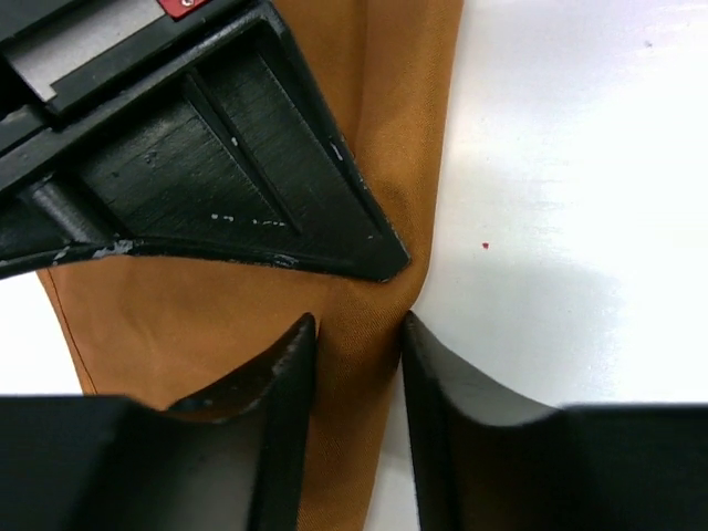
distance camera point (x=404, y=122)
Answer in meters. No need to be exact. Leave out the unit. 0.14
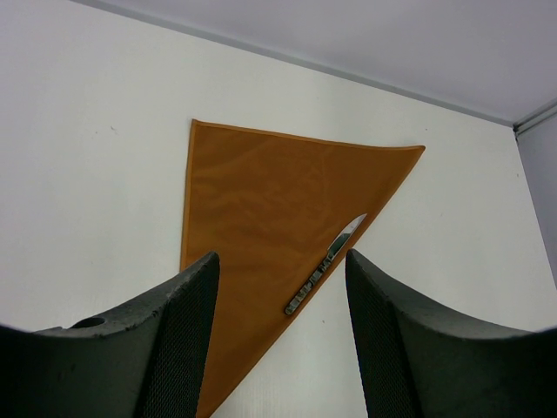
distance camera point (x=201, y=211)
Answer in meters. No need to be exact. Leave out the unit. 0.52
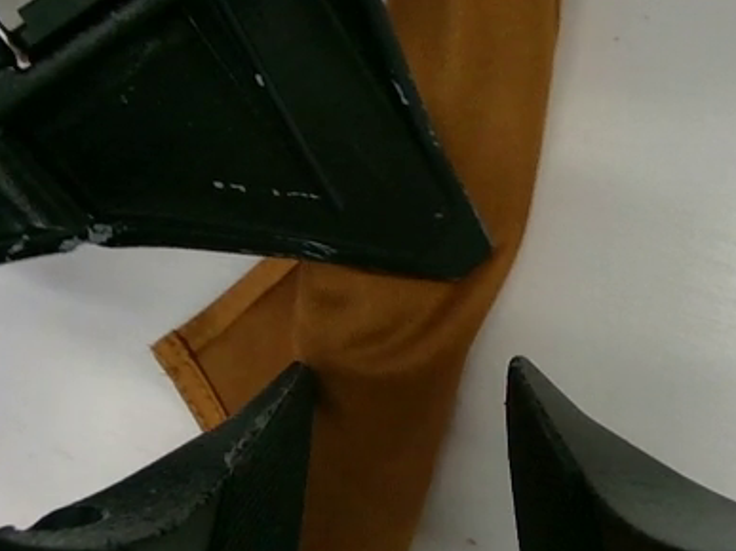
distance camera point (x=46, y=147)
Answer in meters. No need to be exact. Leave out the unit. 0.11
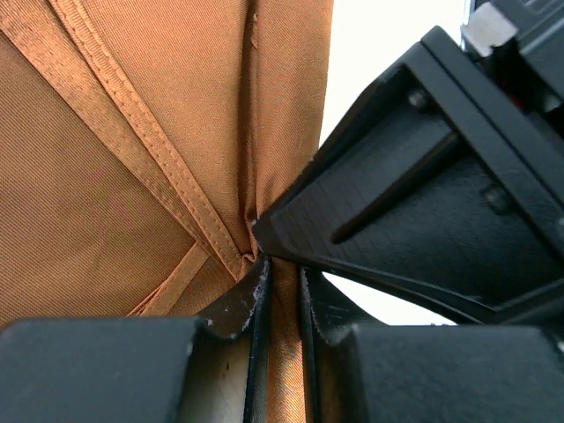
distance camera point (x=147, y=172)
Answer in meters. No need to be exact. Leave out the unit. 0.12
